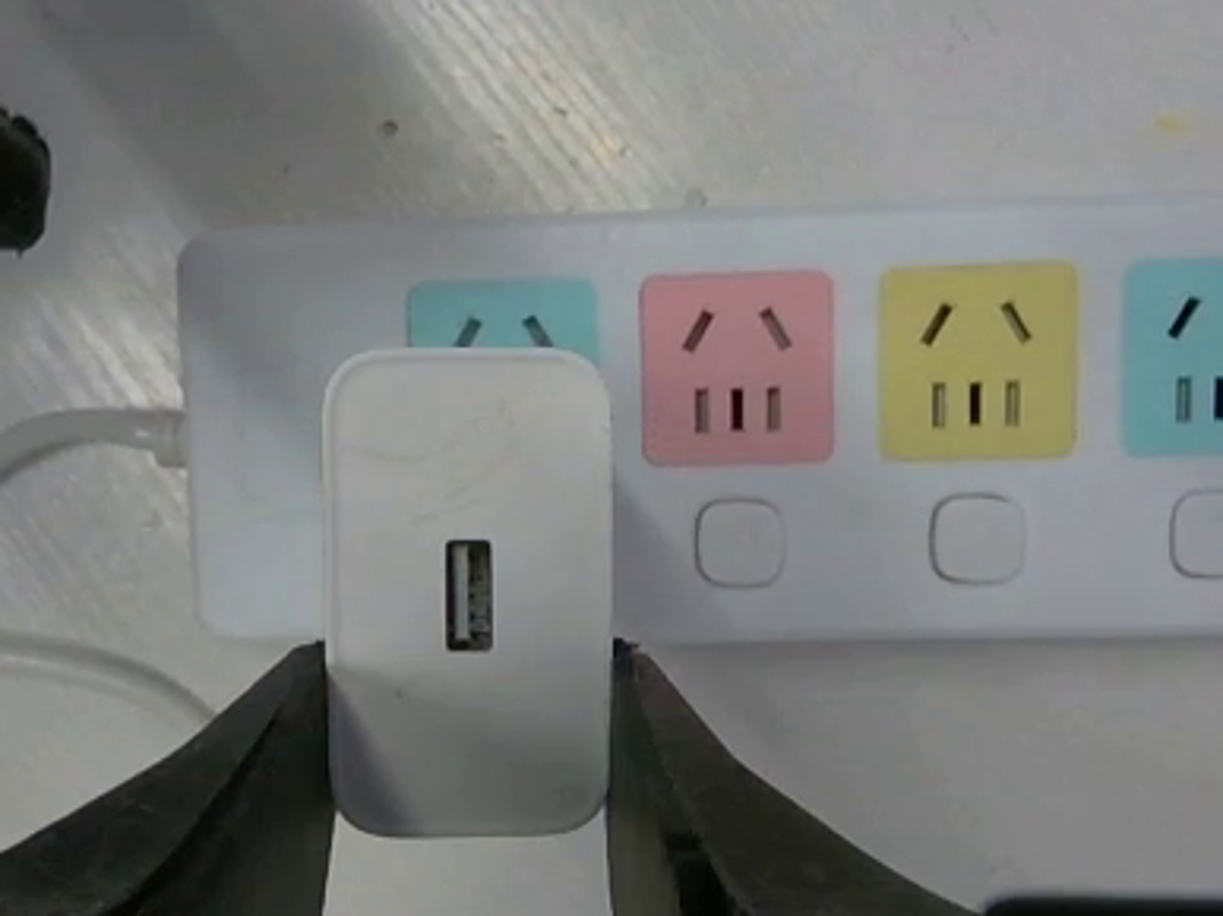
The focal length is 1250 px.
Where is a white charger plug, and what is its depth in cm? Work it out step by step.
Position in the image: (466, 459)
Endpoints: (467, 352), (467, 835)
Size in the image = 835 - 352 = 483 px
Real size: about 5.3 cm
Depth = focal length * real size / size in the image = 1250 * 5.3 / 483 = 13.7 cm
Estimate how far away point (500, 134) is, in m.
0.250
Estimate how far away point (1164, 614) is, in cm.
22.0
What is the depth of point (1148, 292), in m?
0.214
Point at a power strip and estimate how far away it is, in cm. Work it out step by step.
Position in the image: (1155, 418)
Endpoints: (839, 213), (846, 636)
Size in the image = sqrt((846 - 839)^2 + (636 - 213)^2) = 423 px
Real size: about 7.5 cm
Depth = focal length * real size / size in the image = 1250 * 7.5 / 423 = 22.2 cm
